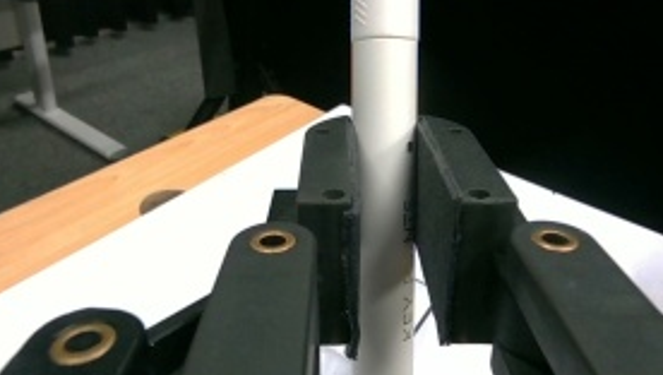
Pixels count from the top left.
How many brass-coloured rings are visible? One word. Three
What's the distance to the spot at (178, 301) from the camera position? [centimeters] 34.9 cm
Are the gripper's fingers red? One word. No
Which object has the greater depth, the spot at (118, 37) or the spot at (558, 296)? The spot at (118, 37)
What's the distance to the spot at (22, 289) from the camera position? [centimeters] 34.1 cm
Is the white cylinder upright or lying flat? Upright
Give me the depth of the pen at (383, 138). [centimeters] 9.4 cm
